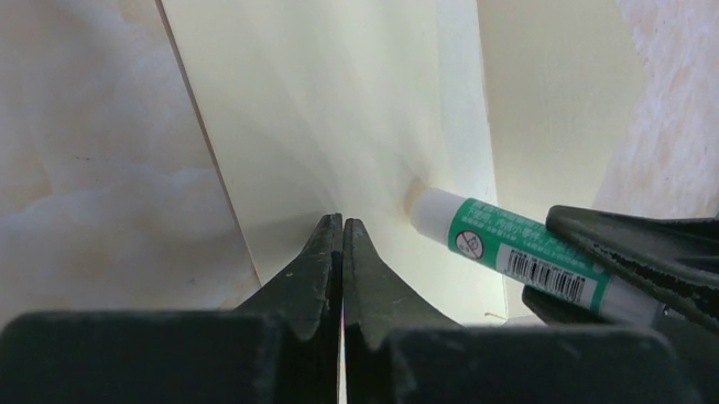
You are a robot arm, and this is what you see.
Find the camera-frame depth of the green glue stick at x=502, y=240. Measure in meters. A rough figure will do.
I'd estimate 0.14 m.
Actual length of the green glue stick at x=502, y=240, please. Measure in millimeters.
Somewhere around 80 mm.
